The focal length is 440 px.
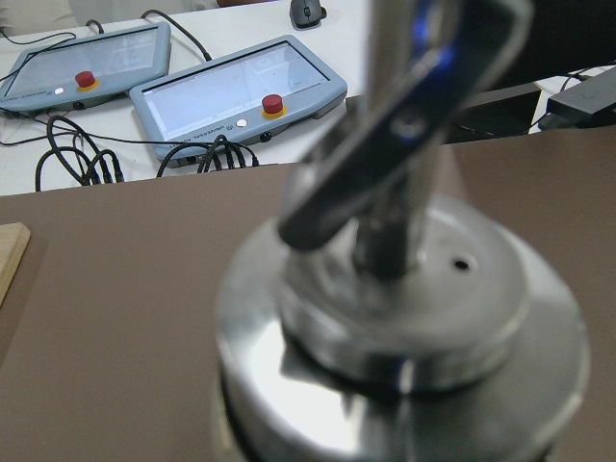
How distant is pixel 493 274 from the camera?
117 millimetres

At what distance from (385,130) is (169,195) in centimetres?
36.6

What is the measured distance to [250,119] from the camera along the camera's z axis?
0.622 m

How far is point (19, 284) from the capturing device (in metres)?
0.368

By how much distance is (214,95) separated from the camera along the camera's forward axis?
2.227 ft

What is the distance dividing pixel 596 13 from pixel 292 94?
14.89 inches

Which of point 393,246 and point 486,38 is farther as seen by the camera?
point 393,246

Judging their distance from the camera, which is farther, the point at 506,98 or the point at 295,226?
the point at 506,98

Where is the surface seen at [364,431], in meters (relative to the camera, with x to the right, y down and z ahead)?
(0.012, 0.044, 0.097)

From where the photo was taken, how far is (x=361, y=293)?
0.110m

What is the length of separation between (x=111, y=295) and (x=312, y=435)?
29.9cm

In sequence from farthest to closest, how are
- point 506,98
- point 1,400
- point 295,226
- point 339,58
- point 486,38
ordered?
point 339,58 > point 506,98 > point 1,400 > point 295,226 > point 486,38

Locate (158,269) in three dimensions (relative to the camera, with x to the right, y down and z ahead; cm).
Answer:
(-12.3, 3.3, 36.4)

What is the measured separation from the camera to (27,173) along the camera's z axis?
25.45 inches

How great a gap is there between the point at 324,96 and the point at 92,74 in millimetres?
423

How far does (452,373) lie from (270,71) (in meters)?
0.675

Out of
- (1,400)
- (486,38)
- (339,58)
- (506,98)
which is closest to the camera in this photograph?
(486,38)

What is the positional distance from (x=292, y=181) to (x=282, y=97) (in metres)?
0.574

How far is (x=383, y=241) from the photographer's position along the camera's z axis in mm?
107

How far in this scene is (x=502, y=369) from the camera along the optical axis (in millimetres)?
105

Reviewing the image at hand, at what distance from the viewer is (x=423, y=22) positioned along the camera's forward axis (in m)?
0.079

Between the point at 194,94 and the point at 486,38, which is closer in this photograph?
the point at 486,38

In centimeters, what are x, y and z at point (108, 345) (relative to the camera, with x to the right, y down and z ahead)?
(-14.5, 8.4, 32.2)
